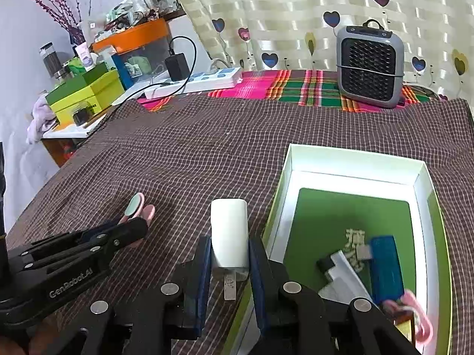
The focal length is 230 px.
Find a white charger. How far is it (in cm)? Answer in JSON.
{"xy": [230, 238], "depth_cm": 11.3}
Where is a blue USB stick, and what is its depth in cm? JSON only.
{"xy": [385, 268], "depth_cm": 13.2}
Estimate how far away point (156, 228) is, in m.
0.235
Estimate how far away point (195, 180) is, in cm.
27.1
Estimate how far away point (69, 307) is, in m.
0.177
